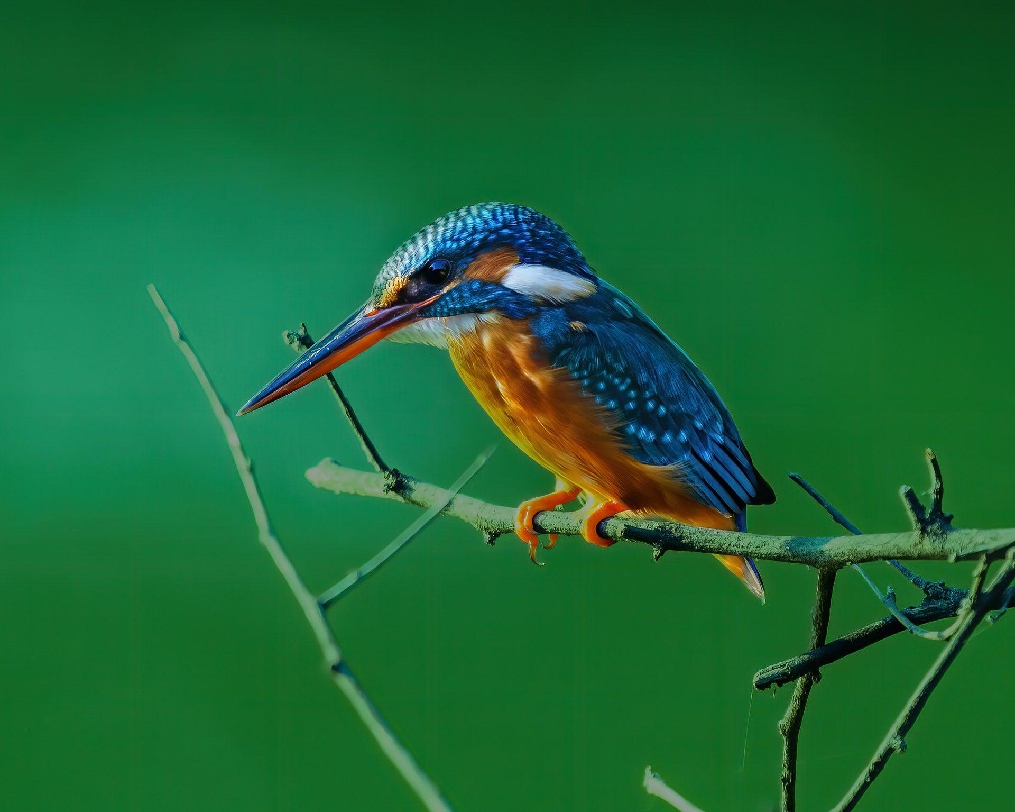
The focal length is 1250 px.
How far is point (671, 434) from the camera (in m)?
0.25
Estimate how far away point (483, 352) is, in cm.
24.8
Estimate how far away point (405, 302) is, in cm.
24.9
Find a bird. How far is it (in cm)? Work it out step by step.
Pixel: (558, 373)
Edge pixels: (388, 259), (769, 503)
Apparent size = √((769 - 388)² + (503 - 259)²) = 452 px
Real size ≈ 9.0 cm
Depth = focal length × real size / apparent size = 1250 × 9.0 / 452 = 24.9 cm
